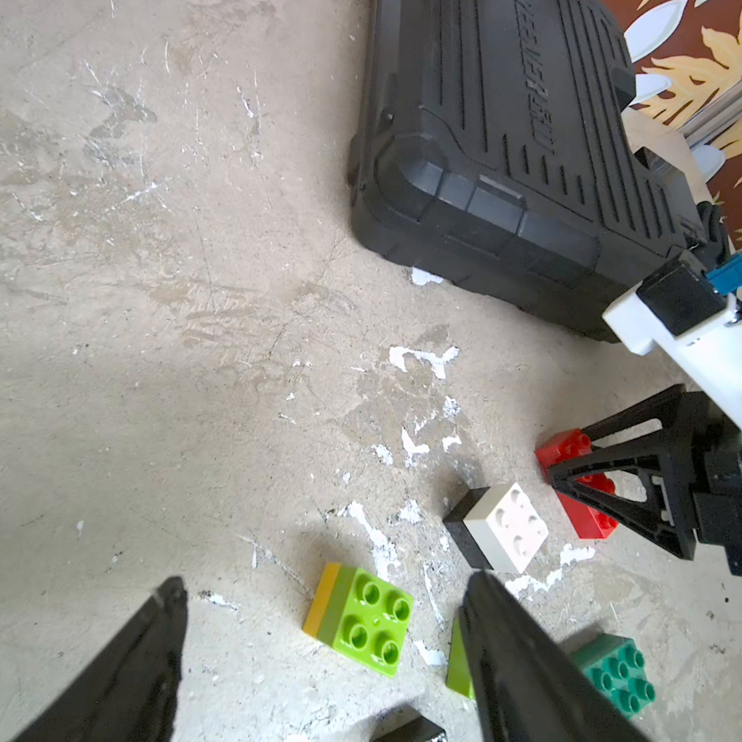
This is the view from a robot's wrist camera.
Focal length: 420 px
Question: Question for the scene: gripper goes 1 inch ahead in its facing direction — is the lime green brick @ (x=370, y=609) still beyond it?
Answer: yep

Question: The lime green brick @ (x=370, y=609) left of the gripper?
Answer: nope

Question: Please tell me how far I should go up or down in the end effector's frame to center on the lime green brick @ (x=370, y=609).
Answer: 3.2 inches down

